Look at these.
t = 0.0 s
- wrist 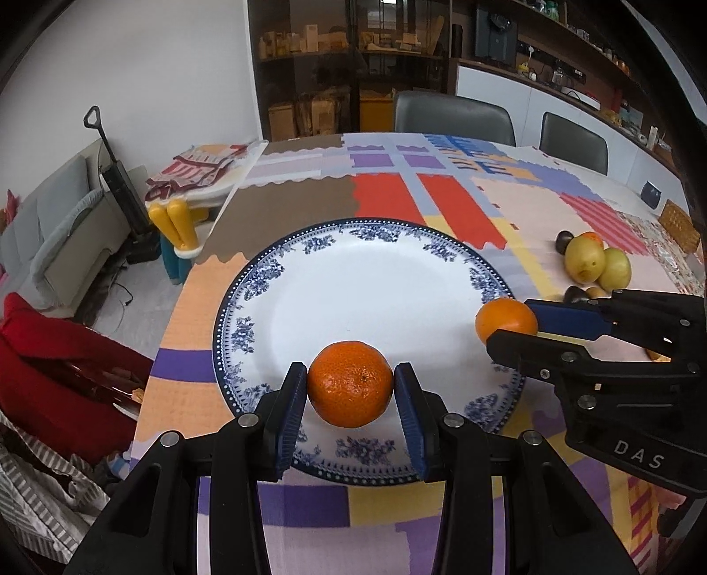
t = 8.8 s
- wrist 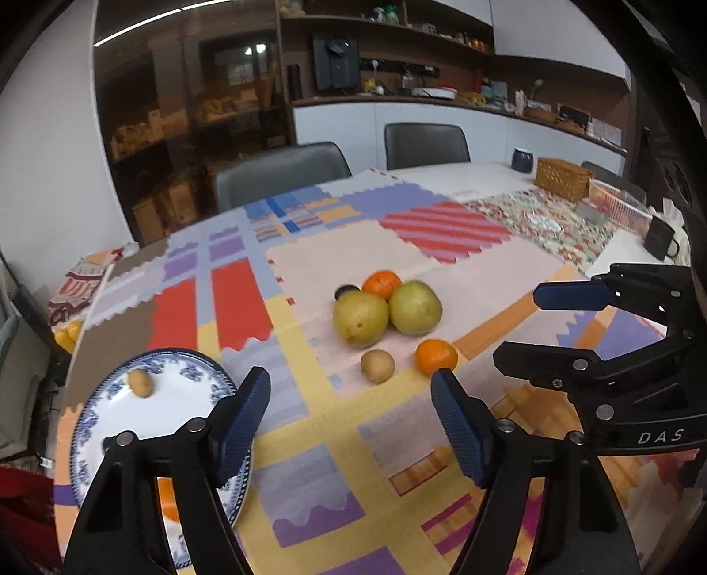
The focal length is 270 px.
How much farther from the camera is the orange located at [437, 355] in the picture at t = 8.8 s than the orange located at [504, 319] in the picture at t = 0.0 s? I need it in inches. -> 3.0in
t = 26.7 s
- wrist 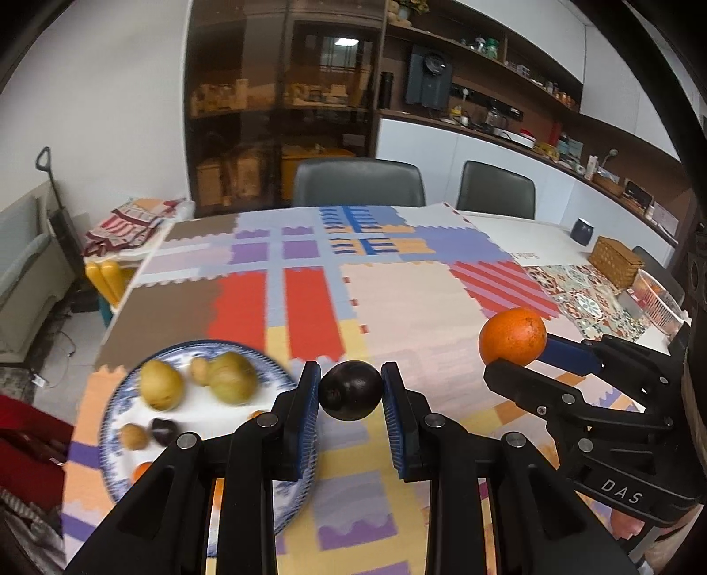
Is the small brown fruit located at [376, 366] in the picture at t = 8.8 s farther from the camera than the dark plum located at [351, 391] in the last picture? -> Yes
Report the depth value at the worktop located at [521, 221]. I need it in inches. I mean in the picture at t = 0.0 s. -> 11.2in
